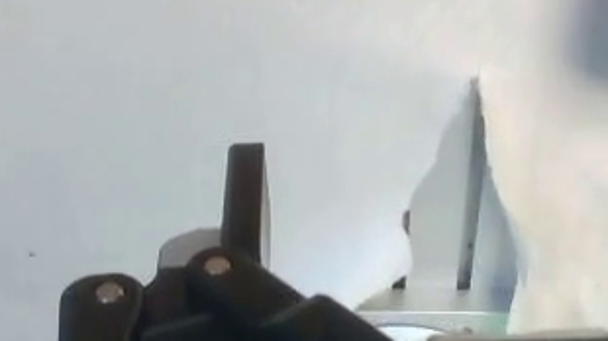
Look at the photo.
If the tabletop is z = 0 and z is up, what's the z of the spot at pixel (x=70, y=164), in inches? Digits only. 0.0
